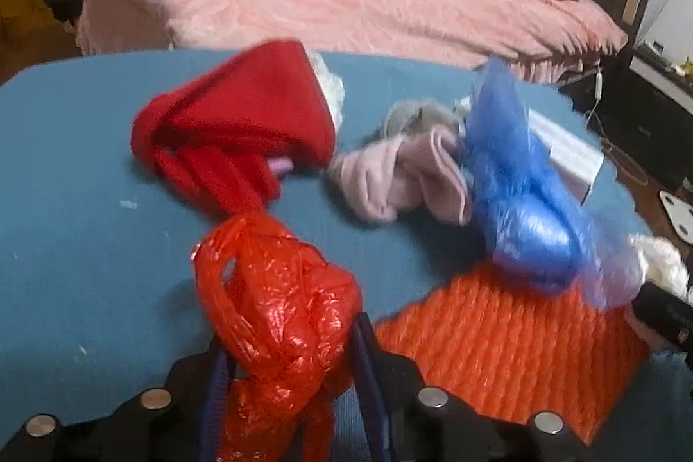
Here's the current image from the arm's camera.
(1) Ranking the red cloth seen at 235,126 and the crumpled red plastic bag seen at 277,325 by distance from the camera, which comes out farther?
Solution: The red cloth
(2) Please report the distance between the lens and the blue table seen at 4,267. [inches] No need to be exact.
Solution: 6 inches
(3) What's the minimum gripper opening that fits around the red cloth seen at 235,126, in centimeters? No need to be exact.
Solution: 7 centimeters
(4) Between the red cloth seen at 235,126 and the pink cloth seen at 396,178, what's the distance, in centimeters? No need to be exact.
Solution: 8 centimeters
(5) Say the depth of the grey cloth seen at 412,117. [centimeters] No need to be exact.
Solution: 20 centimeters
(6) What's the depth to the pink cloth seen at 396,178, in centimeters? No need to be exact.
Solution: 18 centimeters
